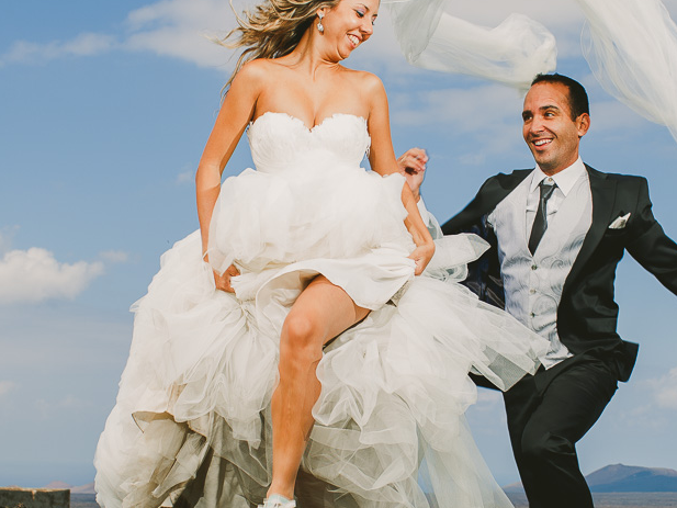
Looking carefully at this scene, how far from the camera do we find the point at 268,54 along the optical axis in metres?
5.52

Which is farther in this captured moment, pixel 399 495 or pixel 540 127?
pixel 540 127

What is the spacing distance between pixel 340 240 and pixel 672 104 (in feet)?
7.35

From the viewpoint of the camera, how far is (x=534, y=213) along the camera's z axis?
17.8ft

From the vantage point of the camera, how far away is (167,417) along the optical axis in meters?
4.98

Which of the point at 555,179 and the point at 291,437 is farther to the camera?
the point at 555,179

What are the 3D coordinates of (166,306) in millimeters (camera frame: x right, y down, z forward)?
(-913, 279, 4986)

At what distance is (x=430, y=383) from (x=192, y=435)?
1.35 m

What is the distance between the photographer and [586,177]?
217 inches

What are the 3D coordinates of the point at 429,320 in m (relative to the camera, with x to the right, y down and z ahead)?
(0.46, 0.34, 4.82)

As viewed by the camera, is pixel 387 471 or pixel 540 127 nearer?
pixel 387 471

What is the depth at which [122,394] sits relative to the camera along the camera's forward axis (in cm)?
510

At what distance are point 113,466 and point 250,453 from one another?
0.76m

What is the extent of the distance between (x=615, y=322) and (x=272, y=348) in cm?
194

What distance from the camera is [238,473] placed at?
5271 mm

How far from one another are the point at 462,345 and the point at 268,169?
1.40 metres

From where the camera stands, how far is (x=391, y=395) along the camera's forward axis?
4.68 m

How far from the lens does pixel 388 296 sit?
4.80 metres

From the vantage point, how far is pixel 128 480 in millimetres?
5059

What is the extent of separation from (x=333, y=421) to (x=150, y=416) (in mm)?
1011

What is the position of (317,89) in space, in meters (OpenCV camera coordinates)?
(-0.12, -0.91, 5.22)
